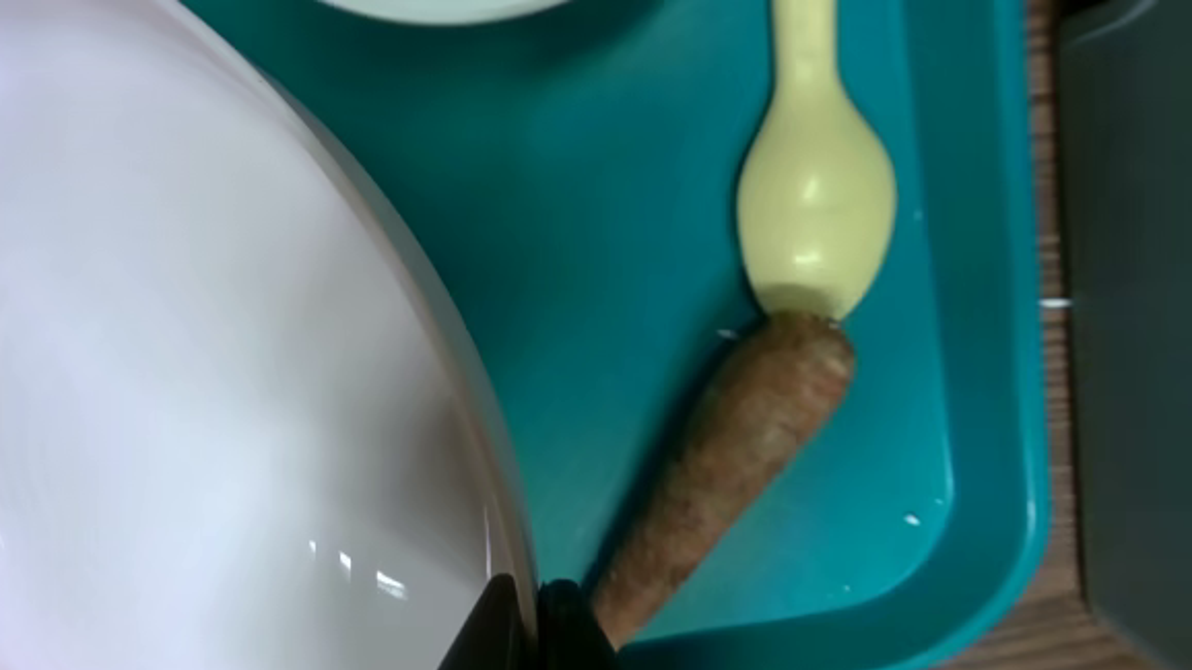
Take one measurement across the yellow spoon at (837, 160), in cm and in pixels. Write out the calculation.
True span ≈ 3.1 cm
Opposite edges: (745, 160), (891, 160)
Apparent span = 891 − 745 = 146 px
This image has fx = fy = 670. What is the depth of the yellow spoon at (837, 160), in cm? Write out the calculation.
Depth = focal length × true span ÷ apparent span = 670 × 3.1 ÷ 146 = 14.2 cm
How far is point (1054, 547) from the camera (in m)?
0.180
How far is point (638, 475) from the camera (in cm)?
18.1
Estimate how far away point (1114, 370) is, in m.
0.149
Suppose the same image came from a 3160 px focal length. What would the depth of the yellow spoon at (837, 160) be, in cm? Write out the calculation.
Depth = focal length × true span ÷ apparent span = 3160 × 3.1 ÷ 146 = 67.1 cm
